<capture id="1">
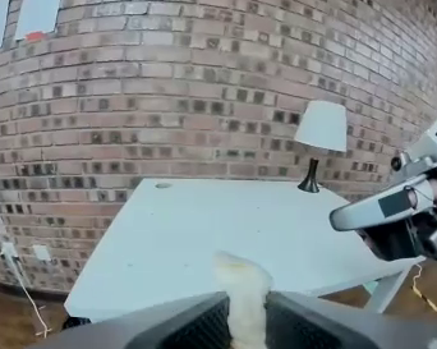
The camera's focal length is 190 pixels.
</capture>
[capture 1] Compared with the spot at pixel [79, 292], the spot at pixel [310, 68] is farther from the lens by twenty inches.
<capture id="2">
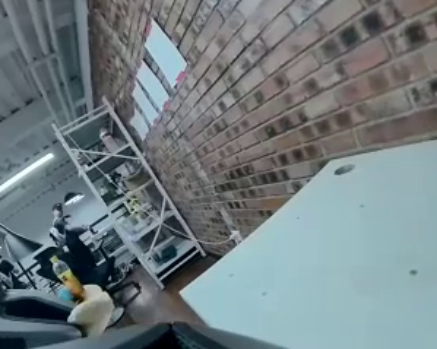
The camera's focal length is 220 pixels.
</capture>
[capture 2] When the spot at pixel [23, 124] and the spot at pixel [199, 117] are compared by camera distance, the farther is the spot at pixel [23, 124].
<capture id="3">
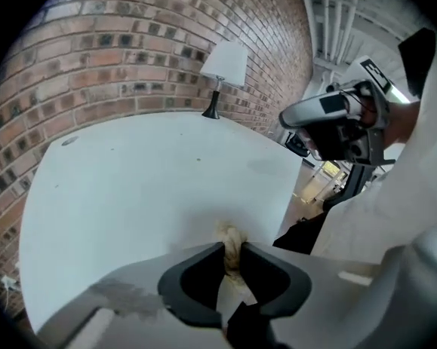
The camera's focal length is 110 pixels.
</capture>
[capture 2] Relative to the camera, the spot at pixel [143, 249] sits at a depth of ninety-one inches.
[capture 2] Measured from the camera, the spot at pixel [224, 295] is fourteen inches away.
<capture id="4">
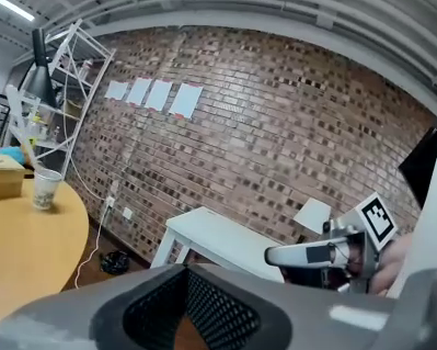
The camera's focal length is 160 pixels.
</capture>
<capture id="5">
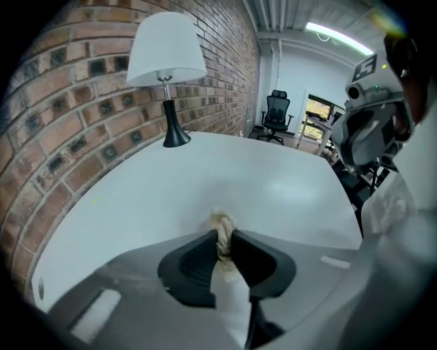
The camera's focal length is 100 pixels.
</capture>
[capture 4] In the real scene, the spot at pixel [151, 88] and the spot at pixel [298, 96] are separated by fifty inches, point to point.
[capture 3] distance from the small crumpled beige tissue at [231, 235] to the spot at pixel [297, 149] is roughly one hundred five inches
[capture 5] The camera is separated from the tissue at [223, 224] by four inches.
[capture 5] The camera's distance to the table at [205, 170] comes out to eight inches.
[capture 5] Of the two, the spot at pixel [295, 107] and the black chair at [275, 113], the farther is the spot at pixel [295, 107].
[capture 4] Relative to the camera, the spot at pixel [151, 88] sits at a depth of fifty-six inches.
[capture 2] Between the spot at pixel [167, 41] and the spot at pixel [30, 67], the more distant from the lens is the spot at pixel [30, 67].
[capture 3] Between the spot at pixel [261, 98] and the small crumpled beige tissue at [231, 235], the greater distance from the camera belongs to the spot at pixel [261, 98].
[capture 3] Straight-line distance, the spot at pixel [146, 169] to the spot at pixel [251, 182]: seven inches.
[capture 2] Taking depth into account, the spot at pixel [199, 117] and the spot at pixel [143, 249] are seventy-one inches apart.
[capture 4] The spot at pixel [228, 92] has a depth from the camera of fifty-one inches.
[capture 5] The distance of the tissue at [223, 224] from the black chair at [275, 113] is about one hundred five inches.
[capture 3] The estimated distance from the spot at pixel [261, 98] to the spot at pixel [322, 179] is one hundred twenty inches.
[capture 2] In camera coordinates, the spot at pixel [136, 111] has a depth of sixty-eight inches.
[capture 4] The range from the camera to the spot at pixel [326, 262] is seven inches.
